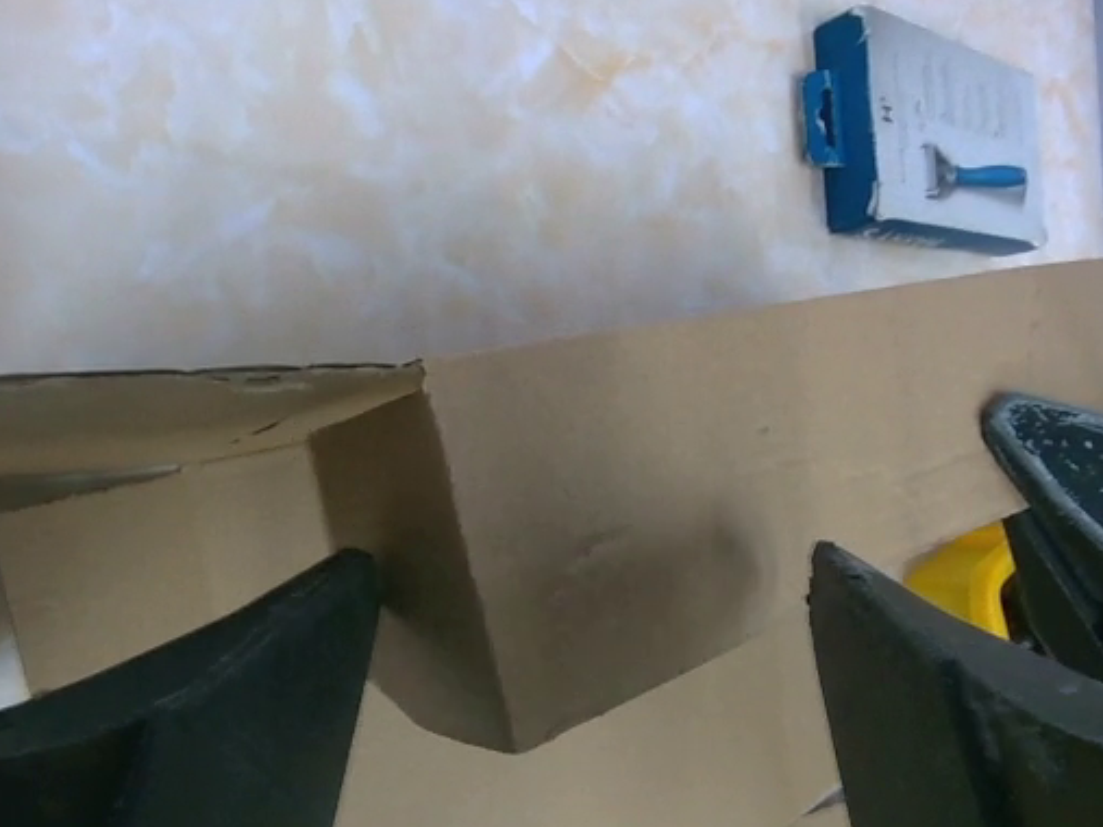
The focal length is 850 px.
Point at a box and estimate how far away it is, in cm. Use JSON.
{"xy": [899, 103], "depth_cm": 45.9}
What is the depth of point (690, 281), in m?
0.41
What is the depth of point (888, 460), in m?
0.18
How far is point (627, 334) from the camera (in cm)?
14.7
